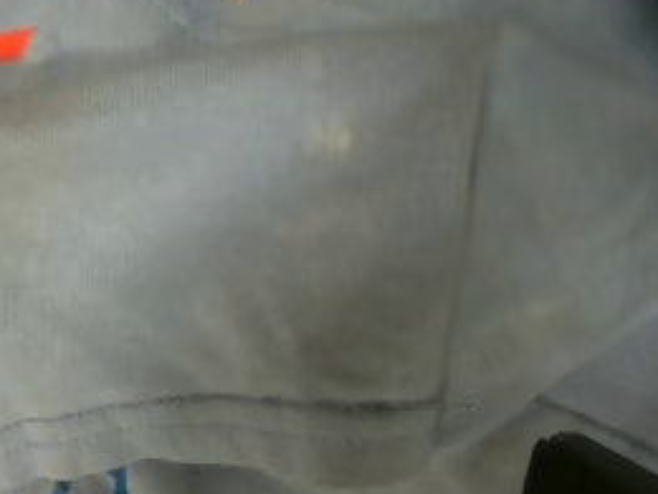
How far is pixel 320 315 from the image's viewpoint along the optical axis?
17.6cm

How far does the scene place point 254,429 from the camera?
17.9 cm

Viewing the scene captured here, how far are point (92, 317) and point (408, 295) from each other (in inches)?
2.89

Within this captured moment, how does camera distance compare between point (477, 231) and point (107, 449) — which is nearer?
point (477, 231)

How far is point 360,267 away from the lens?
175 mm

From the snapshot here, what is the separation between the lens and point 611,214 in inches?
6.82

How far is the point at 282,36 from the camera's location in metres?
0.185

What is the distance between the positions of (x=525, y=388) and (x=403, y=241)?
35 millimetres

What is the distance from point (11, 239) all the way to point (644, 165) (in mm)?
138

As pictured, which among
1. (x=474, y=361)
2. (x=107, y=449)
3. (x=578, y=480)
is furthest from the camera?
(x=107, y=449)

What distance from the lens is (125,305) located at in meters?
0.189

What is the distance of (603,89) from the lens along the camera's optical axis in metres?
0.178

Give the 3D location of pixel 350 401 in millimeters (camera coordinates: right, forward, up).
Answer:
(3, 171, -30)

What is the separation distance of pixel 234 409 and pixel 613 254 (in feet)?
0.269

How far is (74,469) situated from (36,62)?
102mm

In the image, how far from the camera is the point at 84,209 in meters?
0.186

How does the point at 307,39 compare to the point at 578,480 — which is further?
the point at 307,39

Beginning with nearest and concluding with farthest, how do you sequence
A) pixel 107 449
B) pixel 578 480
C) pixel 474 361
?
pixel 578 480 → pixel 474 361 → pixel 107 449

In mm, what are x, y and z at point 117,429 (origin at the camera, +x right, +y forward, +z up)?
(-50, 193, -43)

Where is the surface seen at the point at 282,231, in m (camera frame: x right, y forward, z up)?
(-0.011, 0.179, 0.003)

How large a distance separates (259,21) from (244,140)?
0.031m

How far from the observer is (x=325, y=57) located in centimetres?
17.7
